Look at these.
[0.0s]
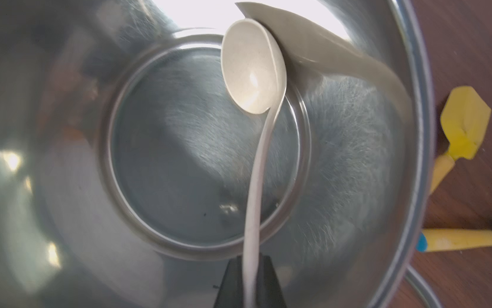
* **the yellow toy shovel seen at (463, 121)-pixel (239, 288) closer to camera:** pixel (239, 288)
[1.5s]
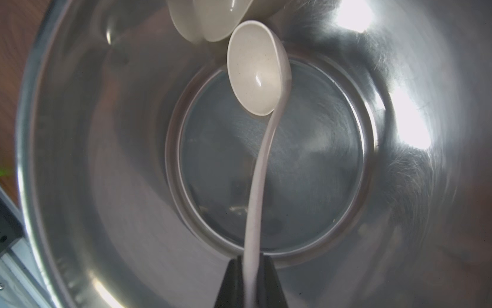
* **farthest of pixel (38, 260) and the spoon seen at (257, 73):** spoon seen at (257, 73)
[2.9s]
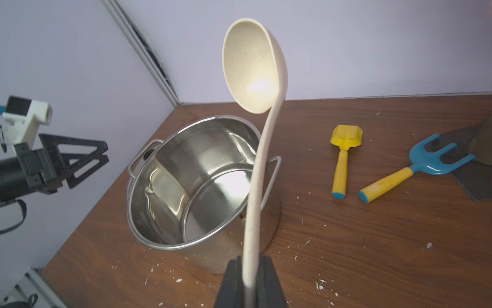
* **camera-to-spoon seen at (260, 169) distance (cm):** 12
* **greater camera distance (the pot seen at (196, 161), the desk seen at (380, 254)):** pot
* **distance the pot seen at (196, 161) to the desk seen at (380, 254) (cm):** 41
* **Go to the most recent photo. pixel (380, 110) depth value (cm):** 51
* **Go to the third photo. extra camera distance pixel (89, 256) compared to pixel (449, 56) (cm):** 10
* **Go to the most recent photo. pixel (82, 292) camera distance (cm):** 47
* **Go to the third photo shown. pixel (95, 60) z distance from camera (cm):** 69
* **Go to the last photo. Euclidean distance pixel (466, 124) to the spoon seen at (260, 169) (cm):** 52
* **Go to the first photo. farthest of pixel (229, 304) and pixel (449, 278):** pixel (449, 278)
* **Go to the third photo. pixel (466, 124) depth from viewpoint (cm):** 41
